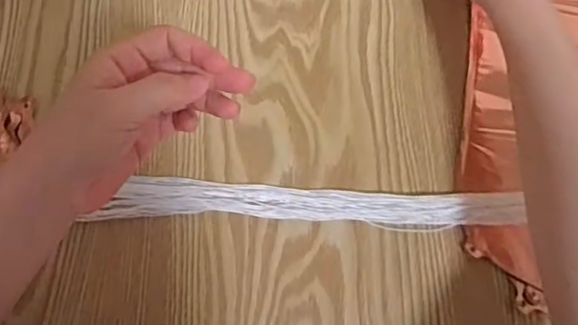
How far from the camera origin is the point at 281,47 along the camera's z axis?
1.485 ft

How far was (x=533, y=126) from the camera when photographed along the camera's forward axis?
14.96 inches

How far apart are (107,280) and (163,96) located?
174 mm

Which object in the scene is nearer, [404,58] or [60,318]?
[60,318]

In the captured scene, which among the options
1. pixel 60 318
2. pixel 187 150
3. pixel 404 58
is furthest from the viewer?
pixel 404 58

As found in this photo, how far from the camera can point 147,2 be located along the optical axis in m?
0.439

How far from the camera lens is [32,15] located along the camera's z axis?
16.51 inches

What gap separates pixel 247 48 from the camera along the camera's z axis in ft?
1.463

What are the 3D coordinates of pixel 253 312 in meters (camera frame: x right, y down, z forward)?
(-0.027, 0.102, 0.409)

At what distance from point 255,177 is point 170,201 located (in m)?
0.065

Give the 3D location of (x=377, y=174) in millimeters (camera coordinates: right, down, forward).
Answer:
(64, 8, 447)

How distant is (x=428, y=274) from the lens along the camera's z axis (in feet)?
1.441

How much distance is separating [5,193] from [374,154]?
0.888 ft

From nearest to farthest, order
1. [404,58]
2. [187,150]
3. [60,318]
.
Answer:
[60,318]
[187,150]
[404,58]

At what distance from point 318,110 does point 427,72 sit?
9.5 cm

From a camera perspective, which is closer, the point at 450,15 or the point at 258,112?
the point at 258,112

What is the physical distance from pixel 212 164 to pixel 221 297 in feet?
0.305

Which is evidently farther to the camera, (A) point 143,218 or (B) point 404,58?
(B) point 404,58

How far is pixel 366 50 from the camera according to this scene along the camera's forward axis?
466 mm

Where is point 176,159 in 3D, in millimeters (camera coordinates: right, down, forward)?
(-84, -3, 418)

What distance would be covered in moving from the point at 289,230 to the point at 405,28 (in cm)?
19.1

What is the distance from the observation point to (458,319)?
0.437 m

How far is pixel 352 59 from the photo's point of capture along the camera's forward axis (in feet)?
1.517
